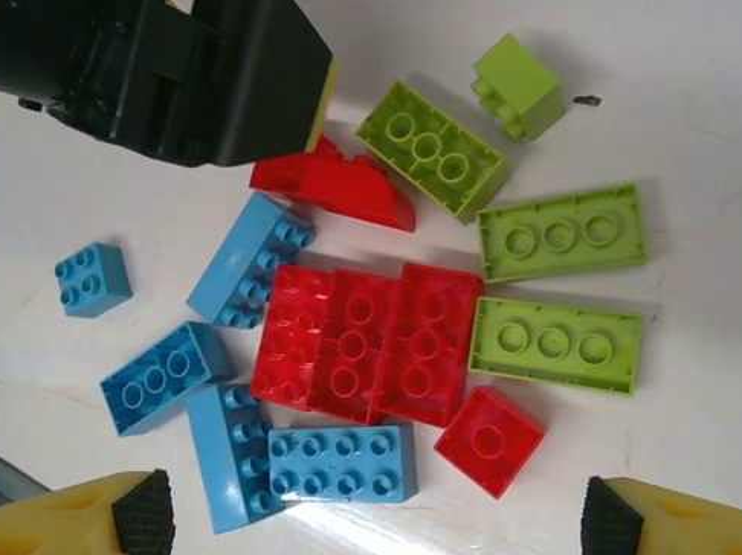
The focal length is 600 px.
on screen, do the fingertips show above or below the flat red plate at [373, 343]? below
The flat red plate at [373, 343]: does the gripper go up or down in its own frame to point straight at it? down
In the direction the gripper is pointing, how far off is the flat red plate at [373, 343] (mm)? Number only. 153
